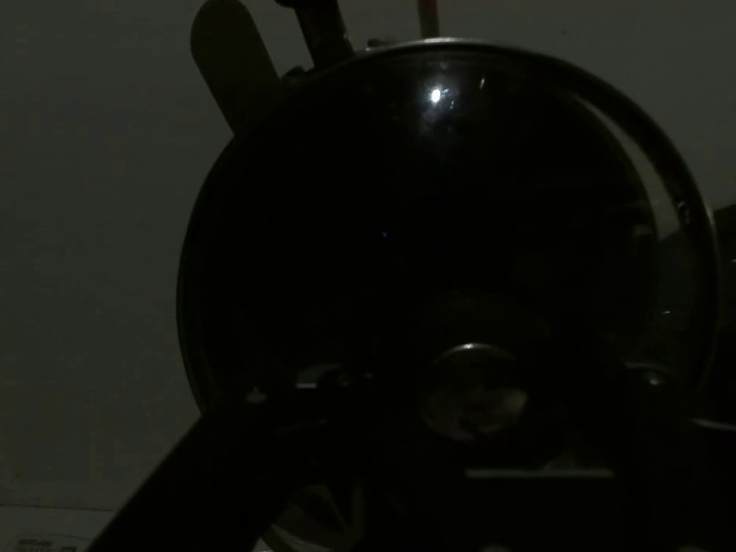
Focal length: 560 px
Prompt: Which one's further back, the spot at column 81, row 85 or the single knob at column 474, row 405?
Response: the spot at column 81, row 85

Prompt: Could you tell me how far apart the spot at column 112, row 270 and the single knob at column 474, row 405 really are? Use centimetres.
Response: 26.6 cm

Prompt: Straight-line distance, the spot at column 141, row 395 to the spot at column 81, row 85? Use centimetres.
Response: 19.3 cm

